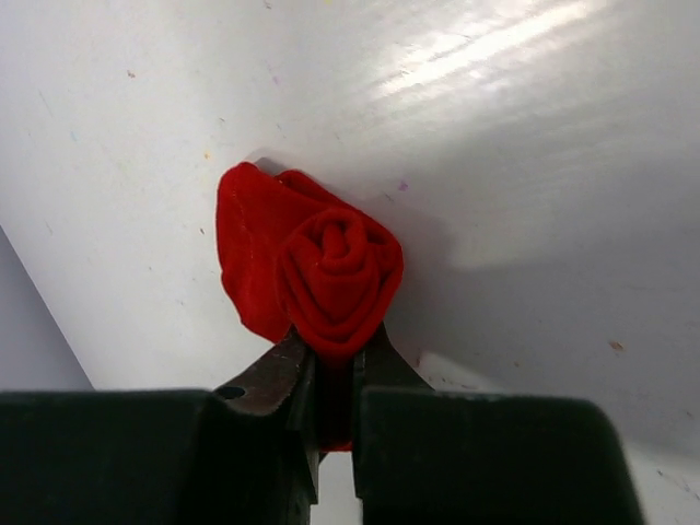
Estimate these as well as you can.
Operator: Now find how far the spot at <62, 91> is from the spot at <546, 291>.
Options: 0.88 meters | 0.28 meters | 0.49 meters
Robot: 0.28 meters
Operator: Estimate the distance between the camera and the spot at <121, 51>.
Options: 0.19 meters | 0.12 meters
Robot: 0.19 meters
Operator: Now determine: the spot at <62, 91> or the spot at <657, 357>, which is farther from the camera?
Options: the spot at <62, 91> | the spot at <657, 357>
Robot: the spot at <62, 91>
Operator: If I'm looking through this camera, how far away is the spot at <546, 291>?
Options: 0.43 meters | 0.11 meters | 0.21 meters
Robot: 0.11 meters
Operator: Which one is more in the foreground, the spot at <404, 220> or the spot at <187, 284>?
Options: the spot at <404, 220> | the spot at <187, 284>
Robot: the spot at <404, 220>
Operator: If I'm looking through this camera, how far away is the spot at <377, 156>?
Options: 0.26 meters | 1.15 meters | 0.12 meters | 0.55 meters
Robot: 0.12 meters
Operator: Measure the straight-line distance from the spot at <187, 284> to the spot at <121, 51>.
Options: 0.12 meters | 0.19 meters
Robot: 0.12 meters
